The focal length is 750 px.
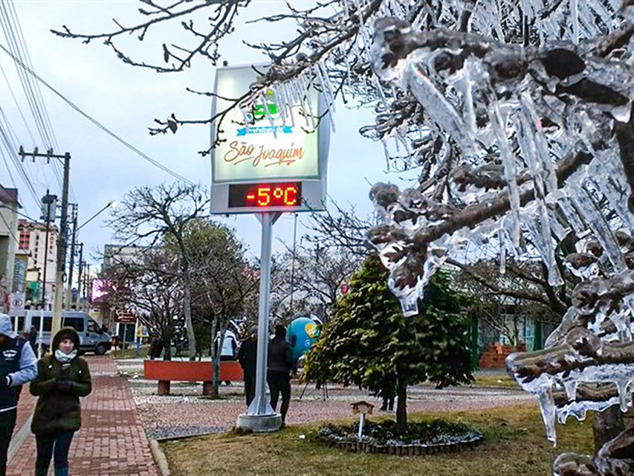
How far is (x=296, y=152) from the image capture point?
1097 centimetres

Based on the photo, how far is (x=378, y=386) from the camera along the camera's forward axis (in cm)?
970

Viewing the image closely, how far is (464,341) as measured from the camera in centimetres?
989

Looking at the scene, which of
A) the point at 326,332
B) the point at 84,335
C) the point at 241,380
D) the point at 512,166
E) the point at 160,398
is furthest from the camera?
the point at 84,335

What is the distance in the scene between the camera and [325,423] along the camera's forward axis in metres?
11.5

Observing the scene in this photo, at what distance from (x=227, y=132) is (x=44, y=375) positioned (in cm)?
564

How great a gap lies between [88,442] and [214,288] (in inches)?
336

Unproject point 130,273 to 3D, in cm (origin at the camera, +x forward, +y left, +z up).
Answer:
(2564, 635, -120)

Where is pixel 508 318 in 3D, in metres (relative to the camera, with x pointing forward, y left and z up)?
(32.91, -8.41, -3.55)

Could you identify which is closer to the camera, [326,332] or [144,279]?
[326,332]

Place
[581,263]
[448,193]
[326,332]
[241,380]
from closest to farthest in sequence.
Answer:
[581,263] < [448,193] < [326,332] < [241,380]

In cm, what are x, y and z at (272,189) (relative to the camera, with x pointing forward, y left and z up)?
(1104, 66, 72)

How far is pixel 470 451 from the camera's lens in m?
9.28

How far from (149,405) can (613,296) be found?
46.4 feet

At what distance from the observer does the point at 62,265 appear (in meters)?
26.4

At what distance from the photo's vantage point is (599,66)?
6.20 ft

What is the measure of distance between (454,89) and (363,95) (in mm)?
5645

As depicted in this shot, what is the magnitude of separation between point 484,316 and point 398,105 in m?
24.9

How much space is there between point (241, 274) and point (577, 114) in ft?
76.1

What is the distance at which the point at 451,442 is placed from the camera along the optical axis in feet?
30.7

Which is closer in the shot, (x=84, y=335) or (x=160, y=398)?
(x=160, y=398)

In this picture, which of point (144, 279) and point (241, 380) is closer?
point (241, 380)

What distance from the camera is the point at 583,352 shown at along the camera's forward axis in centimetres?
201
